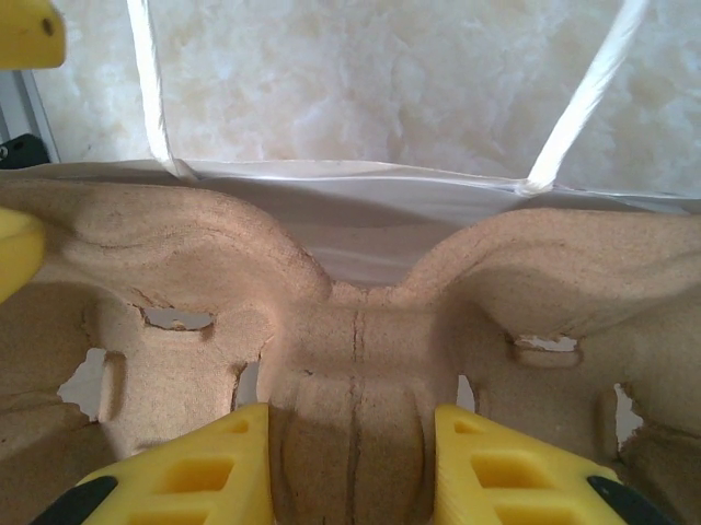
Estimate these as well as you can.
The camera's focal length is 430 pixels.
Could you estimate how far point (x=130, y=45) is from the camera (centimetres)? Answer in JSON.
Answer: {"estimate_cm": 41.0}
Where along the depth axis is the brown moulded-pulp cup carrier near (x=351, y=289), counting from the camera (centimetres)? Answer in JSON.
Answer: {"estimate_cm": 8.6}
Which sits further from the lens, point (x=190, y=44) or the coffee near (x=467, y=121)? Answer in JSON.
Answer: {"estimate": null}
